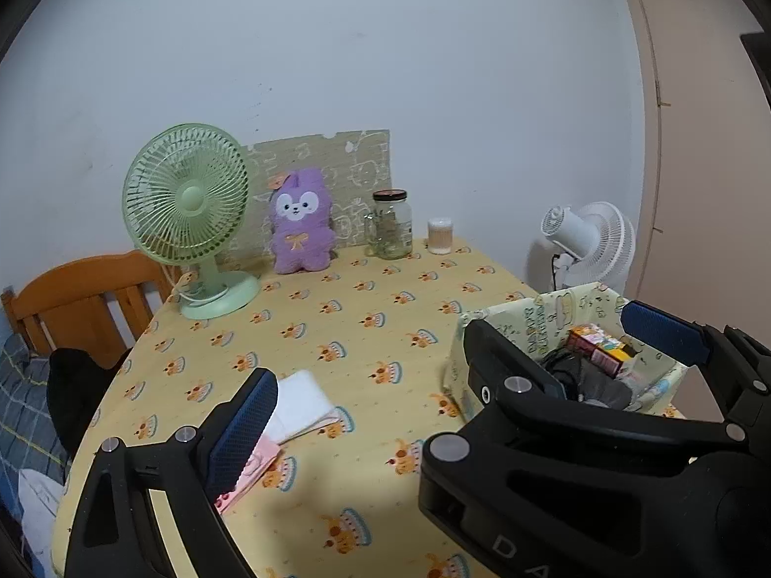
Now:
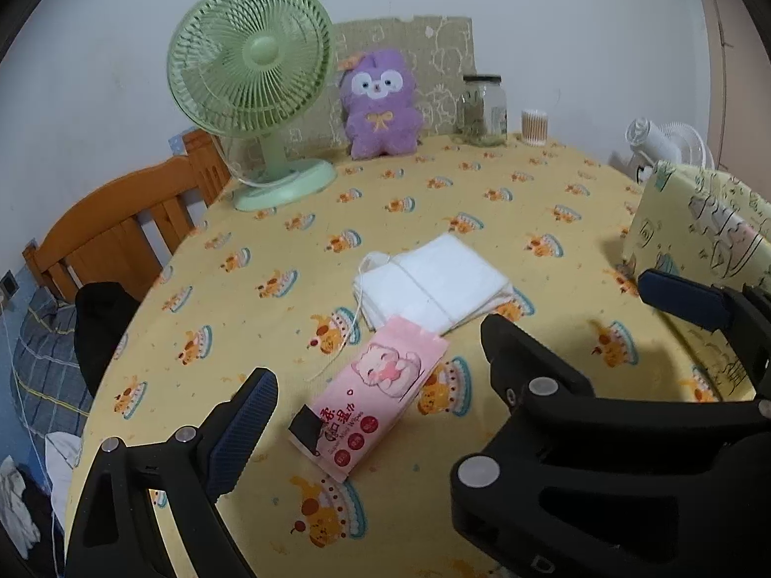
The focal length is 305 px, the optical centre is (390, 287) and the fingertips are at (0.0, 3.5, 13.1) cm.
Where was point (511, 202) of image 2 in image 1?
[382, 327]
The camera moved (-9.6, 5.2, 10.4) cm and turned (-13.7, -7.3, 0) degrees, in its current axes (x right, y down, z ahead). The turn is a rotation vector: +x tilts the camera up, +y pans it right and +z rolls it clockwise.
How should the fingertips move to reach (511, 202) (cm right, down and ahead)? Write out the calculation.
Same point in image 1: (382, 327)
Lens distortion: too large to triangulate
Depth by eye ≈ 31.4 cm
Right of the camera ≈ 13.7 cm
Down from the camera ≈ -9.7 cm
From the fingertips = (right, down, depth) − fingertips = (13.7, -9.7, 31.4) − (0.0, 3.5, 13.1) = (13.7, -13.2, 18.3) cm
Would closing now pinch that exact spot? no
